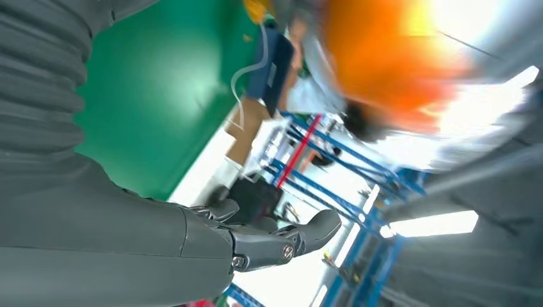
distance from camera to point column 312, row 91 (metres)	1.085
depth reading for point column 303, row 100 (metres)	1.110
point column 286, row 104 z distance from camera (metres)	1.149
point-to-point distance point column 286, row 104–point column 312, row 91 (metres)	0.123
